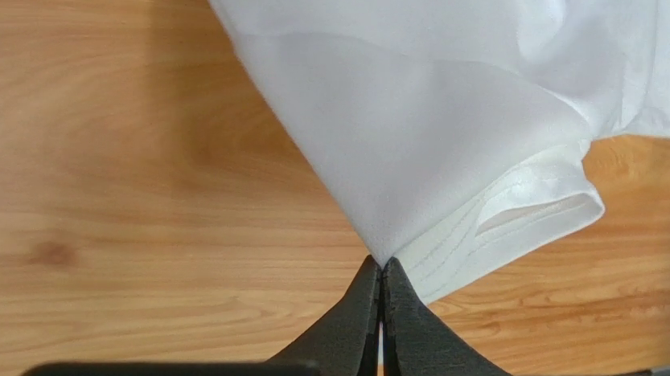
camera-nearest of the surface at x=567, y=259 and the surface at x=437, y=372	the surface at x=437, y=372
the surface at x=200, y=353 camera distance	26.9 centimeters
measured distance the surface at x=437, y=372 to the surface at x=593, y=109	28.5 centimeters
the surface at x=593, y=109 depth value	30.7 centimeters
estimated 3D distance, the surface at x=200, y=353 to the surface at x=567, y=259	25.2 centimeters
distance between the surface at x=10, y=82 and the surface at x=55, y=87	1.5 centimeters
